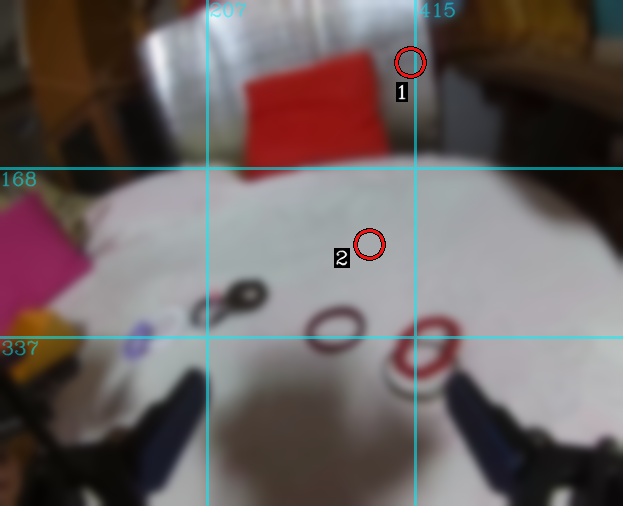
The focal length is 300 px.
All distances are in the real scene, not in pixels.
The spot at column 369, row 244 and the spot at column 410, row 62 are 73.3 cm apart.
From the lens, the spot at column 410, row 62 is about 74.4 cm away.
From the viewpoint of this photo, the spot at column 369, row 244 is 35.8 cm away.
